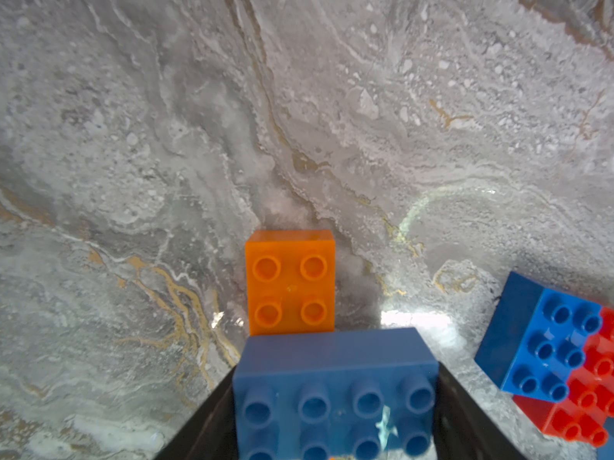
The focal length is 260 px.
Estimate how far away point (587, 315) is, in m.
0.11
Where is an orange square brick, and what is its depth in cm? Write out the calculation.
Location: (291, 267)
Endpoints: (247, 282), (334, 280)
Apparent span = √((334 - 247)² + (282 - 280)²) = 87 px
True span ≈ 3.1 cm
Depth = focal length × true span / apparent span = 260 × 3.1 / 87 = 9.3 cm
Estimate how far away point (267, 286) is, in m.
0.09
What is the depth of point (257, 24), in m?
0.10
